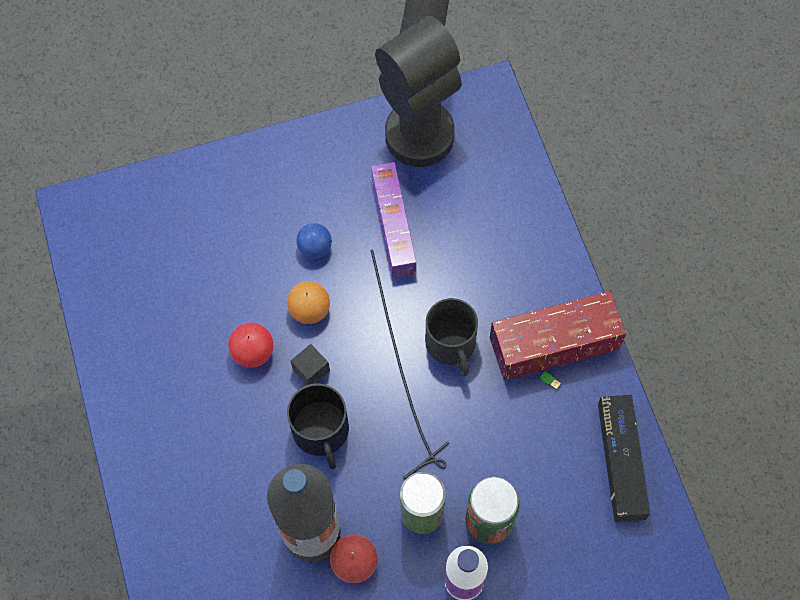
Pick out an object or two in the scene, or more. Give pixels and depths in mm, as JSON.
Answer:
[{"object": "mug", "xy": [318, 420], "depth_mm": 2022}, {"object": "ball", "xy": [314, 240], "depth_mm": 2086}]

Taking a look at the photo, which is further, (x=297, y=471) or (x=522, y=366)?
(x=522, y=366)

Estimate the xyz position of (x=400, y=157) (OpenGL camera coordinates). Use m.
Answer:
(0.001, 0.242, -2.185)

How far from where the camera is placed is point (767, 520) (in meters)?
2.749

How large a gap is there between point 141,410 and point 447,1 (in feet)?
2.706

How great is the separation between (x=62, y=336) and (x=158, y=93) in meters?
0.667

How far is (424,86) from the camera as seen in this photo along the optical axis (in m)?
1.994

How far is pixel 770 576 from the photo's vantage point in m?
2.703

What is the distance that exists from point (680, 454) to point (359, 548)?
1.144 meters

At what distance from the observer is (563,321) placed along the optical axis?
201.3cm

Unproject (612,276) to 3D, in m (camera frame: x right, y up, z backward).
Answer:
(0.492, 0.054, -2.974)

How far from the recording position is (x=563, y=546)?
1.945 m

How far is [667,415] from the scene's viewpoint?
2842 mm

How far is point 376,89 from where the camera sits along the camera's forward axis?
317.6 cm

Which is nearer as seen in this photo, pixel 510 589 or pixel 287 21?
pixel 510 589

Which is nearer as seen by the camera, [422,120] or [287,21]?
[422,120]

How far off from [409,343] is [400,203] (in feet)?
0.769

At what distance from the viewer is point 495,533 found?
1872 millimetres
